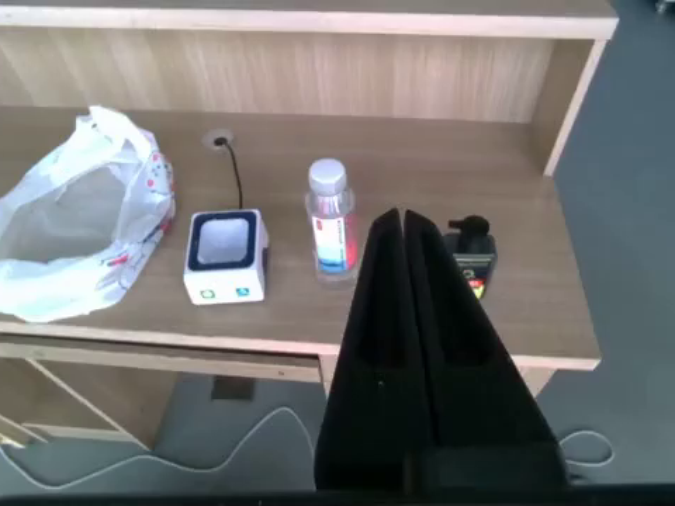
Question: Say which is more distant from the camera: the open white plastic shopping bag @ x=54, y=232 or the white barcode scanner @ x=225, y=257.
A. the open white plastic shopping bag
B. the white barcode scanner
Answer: A

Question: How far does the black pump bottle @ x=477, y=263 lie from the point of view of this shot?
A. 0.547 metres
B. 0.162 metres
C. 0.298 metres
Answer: A

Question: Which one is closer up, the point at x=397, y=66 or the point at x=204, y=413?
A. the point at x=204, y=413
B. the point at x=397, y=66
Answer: B

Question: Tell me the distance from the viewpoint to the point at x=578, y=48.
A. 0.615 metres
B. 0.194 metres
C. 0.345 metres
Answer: A

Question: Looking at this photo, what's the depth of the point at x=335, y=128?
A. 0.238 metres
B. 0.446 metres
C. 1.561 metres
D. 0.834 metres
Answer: D

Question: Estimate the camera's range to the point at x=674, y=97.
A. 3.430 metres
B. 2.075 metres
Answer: B

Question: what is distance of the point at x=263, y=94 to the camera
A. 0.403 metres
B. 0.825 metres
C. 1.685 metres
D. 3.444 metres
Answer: B

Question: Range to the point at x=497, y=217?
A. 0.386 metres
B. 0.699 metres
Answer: B

